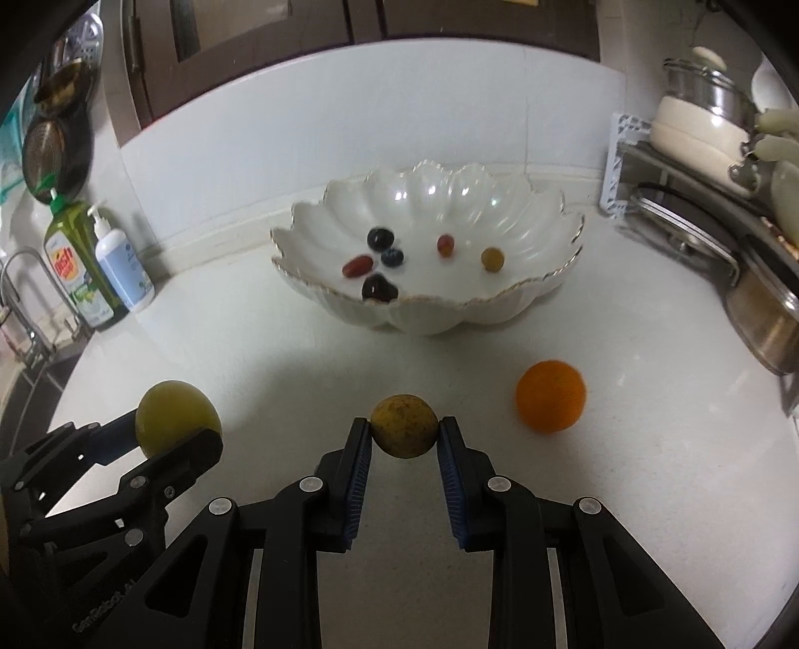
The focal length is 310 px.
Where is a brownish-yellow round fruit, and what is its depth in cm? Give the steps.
Pixel: (403, 422)
Endpoints: (370, 426), (437, 426)
Size in pixels = 437 - 370 = 67 px
Actual size ≈ 2.6 cm
Depth = focal length * actual size / size in pixels = 310 * 2.6 / 67 = 12.0 cm
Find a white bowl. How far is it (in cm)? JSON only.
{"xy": [428, 201], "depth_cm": 35.3}
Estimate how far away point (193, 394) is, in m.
0.12
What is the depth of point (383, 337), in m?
0.25
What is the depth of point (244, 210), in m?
0.37
